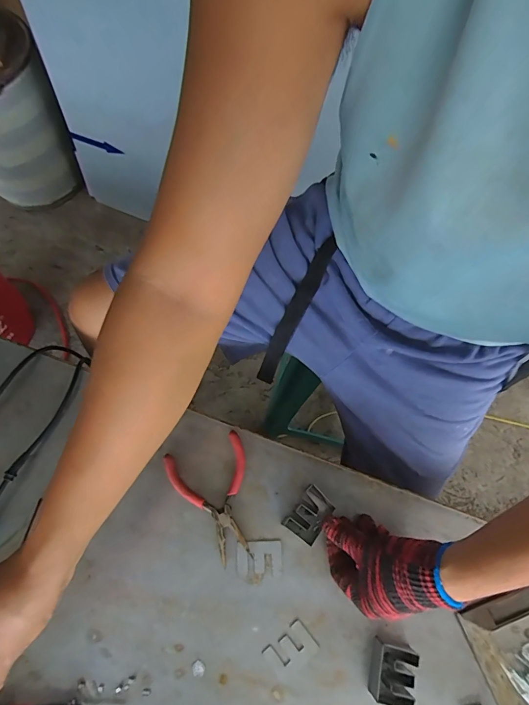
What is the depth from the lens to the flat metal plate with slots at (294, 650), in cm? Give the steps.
Edges: (270, 666), (308, 630)
Real size parallel to the image plane ≈ 5.8 cm
Size in the image = √((308 - 270)² + (666 - 630)²) = 52 px
Focal length ≈ 370 px
Distance from the camera = focal length · real size / size in the image = 370 · 5.8 / 52 = 41.3 cm
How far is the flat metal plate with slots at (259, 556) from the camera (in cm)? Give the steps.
Edges: (236, 559), (282, 559)
Real size parallel to the image plane ≈ 5.4 cm
Size in the image = 282 - 236 = 46 px
Distance from the camera = focal length · real size / size in the image = 370 · 5.4 / 46 = 43.4 cm
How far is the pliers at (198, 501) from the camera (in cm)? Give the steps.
Edges: (232, 430), (224, 566)
Real size parallel to the image plane ≈ 16.7 cm
Size in the image = √((232 - 224)² + (566 - 430)²) = 136 px
Distance from the camera = focal length · real size / size in the image = 370 · 16.7 / 136 = 45.4 cm
